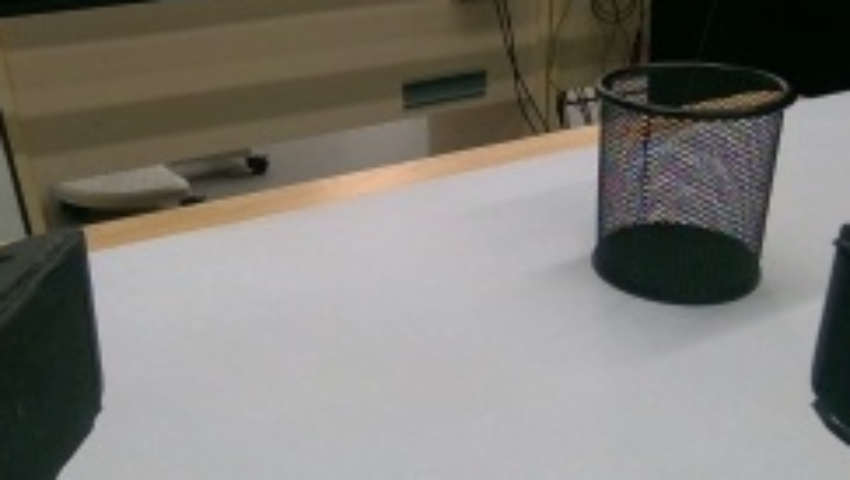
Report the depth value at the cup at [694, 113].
Depth: 32.0 centimeters.

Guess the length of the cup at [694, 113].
My estimate is 12.4 centimeters.

